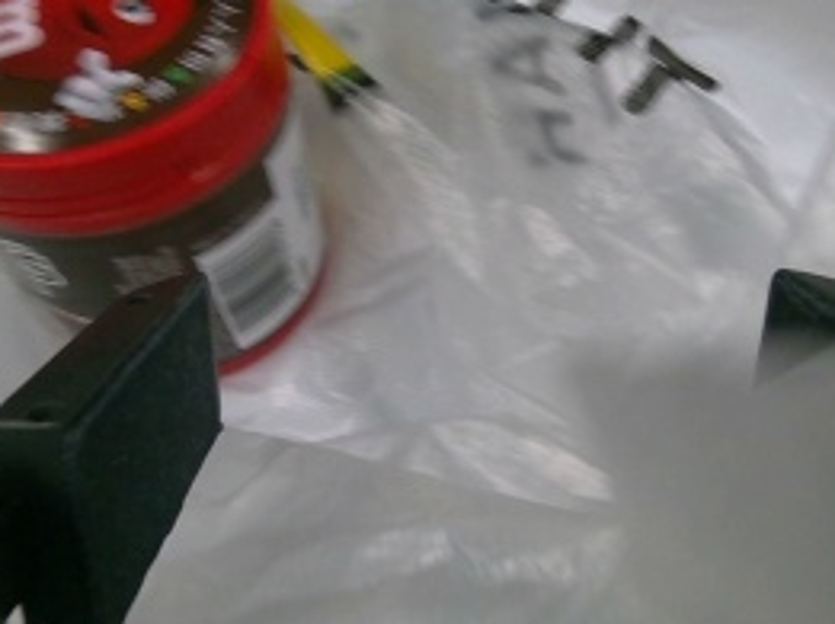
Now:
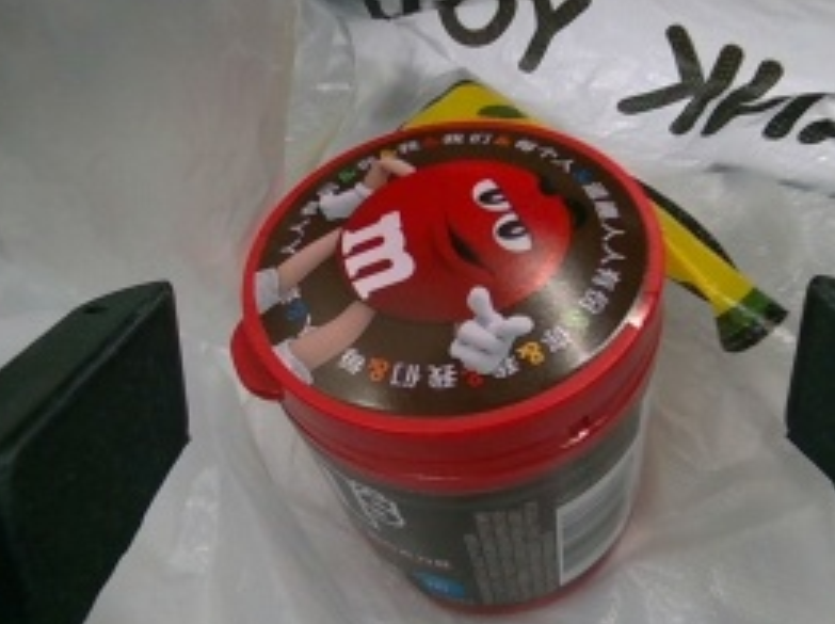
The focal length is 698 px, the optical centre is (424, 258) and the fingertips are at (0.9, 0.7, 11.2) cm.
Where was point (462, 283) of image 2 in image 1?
[77, 47]
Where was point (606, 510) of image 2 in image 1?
[264, 272]
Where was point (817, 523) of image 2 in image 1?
[463, 292]
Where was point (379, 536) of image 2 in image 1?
[54, 304]
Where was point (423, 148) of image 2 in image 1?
out of view
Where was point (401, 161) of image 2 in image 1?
out of view
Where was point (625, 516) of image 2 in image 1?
[301, 290]
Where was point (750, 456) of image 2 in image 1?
[420, 245]
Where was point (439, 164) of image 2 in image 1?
out of view
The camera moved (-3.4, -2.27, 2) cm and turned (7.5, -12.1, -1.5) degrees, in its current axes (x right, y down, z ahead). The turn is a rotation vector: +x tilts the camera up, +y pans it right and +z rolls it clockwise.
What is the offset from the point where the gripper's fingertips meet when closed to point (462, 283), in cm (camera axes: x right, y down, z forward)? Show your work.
Same point in image 1: (77, 47)
Lens distortion: small
With the camera's turn undone = (77, 47) rotated by (-7.5, 12.1, 1.5) degrees = (257, 149)
Shift in x = 257 - 462 = -205 px
Pixels from centre = 257 - 424 = -167 px
Depth = (focal length * move right - pixels from centre * move ahead) / shift = (698 * (-3.4) - (-167) * 2) / (-205) = (-2373.2 - (-334)) / (-205) = -2039.2 / (-205) = 9.9 cm
Right of the camera = (x - centre x) * depth / focal length = (462 - 424) * 9.9 / 698 = 0.5 cm
Down from the camera = (y - centre y) * depth / focal length = (283 - 258) * 9.9 / 698 = 0.4 cm
From the fingertips = (right, down, depth) - fingertips = (0.5, 0.4, 9.9) - (0.9, 0.7, 11.2) = (-0.4, -0.3, -1.3) cm
Between the fingers? yes
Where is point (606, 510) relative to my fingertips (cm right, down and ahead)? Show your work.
Same point in image 1: (264, 272)
Lens distortion: small
With the camera's turn undone = (264, 272) rotated by (-7.5, 12.1, 1.5) degrees = (412, 361)
Shift in x = 412 - 606 = -194 px
Pixels from centre = 412 - 424 = -12 px
Depth = (focal length * move right - pixels from centre * move ahead) / shift = (698 * (-3.4) - (-12) * 2) / (-194) = (-2373.2 - (-24)) / (-194) = -2349.2 / (-194) = 12.1 cm
Right of the camera = (x - centre x) * depth / focal length = (606 - 424) * 12.1 / 698 = 3.2 cm
Down from the camera = (y - centre y) * depth / focal length = (510 - 258) * 12.1 / 698 = 4.4 cm
From the fingertips = (right, down, depth) - fingertips = (3.2, 4.4, 12.1) - (0.9, 0.7, 11.2) = (2.3, 3.7, 0.9) cm
Between the fingers? no
